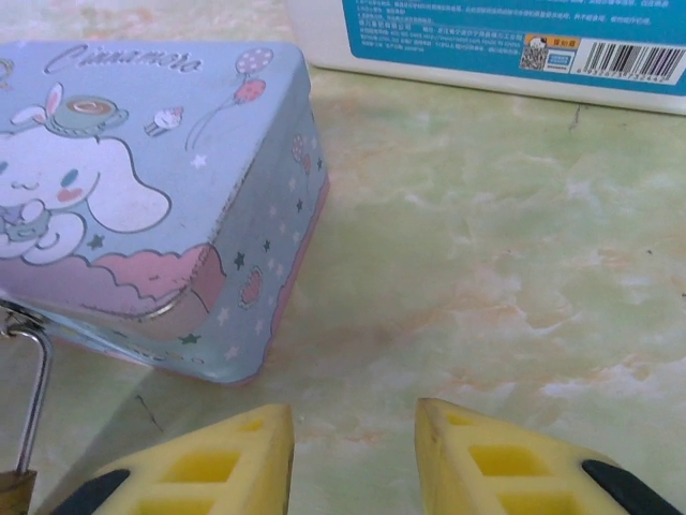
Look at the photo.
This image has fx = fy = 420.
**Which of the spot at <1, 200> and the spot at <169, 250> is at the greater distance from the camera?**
The spot at <1, 200>

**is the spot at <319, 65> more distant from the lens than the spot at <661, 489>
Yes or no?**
Yes

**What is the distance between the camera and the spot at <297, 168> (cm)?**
17.7 centimetres

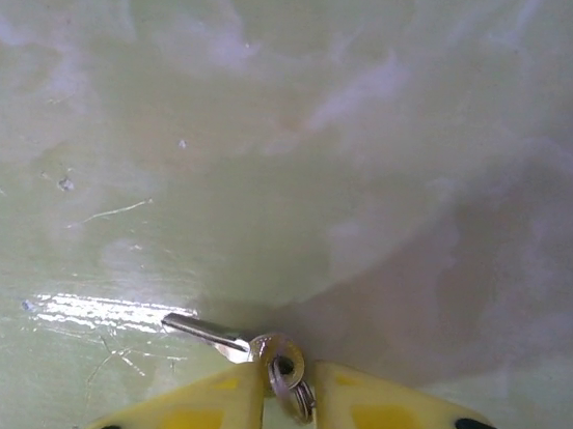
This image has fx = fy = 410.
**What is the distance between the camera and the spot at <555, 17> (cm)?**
8.1 centimetres

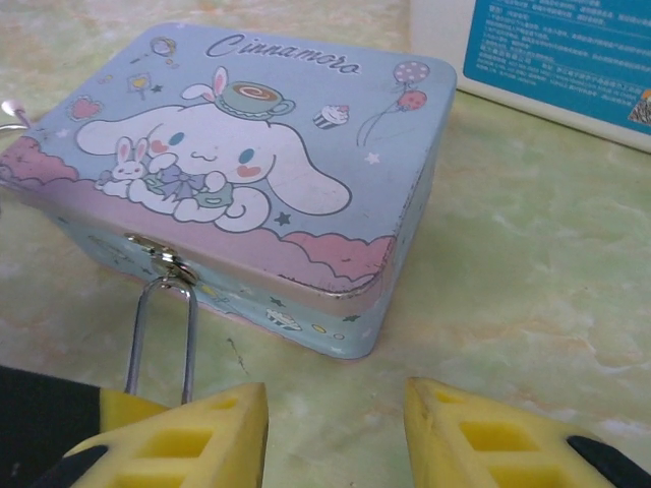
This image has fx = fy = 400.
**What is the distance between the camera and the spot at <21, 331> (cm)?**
20.6 centimetres

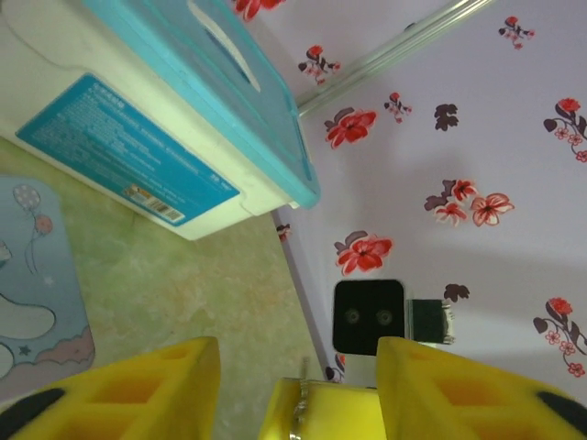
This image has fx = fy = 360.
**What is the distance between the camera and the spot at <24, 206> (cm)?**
22.1 centimetres

